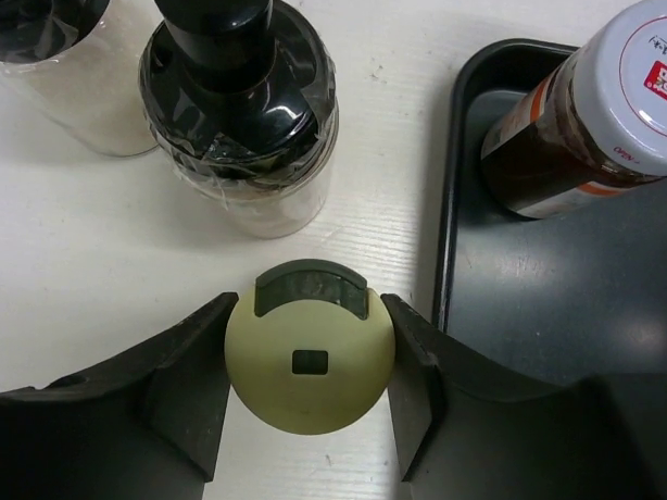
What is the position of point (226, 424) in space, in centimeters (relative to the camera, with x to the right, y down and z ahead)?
(-5.4, 8.9, 21.2)

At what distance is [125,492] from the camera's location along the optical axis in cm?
7.1

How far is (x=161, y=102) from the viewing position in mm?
115

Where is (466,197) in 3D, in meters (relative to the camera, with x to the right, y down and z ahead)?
(0.073, -0.029, 0.234)

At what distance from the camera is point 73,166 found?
0.719 feet

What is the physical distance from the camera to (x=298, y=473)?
21.2 centimetres

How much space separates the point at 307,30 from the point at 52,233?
176 millimetres

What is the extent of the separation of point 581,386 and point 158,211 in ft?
0.715

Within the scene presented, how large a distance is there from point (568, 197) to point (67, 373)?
0.254m

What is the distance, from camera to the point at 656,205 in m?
0.244

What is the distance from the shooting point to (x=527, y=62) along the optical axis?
22.8 centimetres

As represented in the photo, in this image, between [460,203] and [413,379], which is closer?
[413,379]

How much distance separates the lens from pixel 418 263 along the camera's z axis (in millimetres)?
230

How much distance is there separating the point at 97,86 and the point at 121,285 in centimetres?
10.0

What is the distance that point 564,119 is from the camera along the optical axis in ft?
0.528

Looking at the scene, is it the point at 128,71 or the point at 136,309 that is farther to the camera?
the point at 136,309

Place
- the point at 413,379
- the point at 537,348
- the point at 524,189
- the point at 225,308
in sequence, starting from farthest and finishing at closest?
1. the point at 537,348
2. the point at 524,189
3. the point at 225,308
4. the point at 413,379

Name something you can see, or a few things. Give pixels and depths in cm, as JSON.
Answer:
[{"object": "cream round-capped bottle", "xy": [310, 372], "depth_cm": 11.1}, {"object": "pale lilac lid", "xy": [592, 121], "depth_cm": 14.8}, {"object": "black tray", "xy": [549, 305], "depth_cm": 23.3}]
